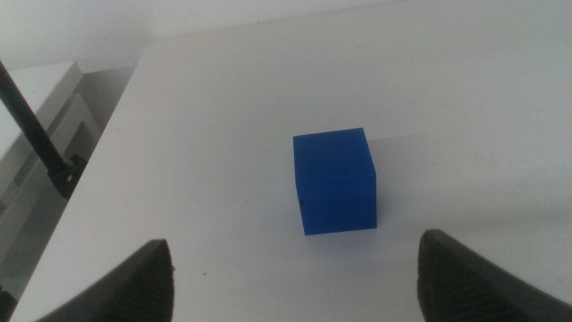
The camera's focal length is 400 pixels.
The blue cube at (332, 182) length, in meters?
roughly 0.064 m
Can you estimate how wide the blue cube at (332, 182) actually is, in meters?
roughly 0.046 m
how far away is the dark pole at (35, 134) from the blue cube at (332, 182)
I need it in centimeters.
roughly 34.7 cm
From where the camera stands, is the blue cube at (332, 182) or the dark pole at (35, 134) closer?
the blue cube
